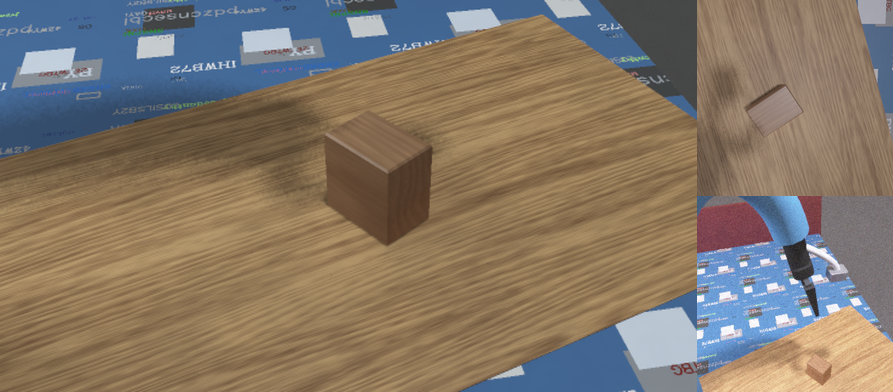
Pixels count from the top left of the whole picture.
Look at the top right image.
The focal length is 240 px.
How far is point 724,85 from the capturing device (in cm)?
34.2

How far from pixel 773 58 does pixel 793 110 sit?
9.6 cm

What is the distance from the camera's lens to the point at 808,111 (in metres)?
0.358

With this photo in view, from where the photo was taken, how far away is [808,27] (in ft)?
1.147

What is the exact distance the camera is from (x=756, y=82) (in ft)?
1.137

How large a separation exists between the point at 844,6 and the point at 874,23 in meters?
0.051

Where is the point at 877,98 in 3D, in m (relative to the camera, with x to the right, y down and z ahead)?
(0.119, 0.001, 0.367)

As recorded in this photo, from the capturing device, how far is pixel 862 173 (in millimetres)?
372

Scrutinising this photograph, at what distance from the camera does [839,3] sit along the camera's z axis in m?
0.352

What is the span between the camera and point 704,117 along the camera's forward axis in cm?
34.1

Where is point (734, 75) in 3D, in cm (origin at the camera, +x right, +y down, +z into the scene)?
(-8.9, -3.3, 34.2)

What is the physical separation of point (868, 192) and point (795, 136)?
13.8 cm

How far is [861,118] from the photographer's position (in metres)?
0.367

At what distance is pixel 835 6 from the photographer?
352 millimetres

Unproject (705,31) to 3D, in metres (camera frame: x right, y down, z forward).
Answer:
(-0.130, -0.097, 0.334)
